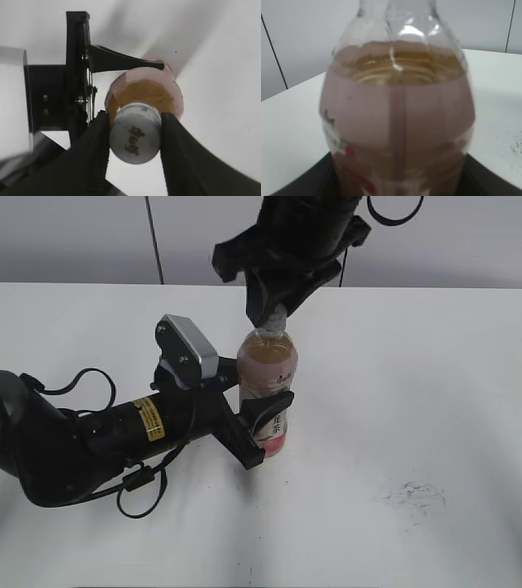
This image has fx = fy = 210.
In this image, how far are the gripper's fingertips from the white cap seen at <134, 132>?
~0.018 metres.
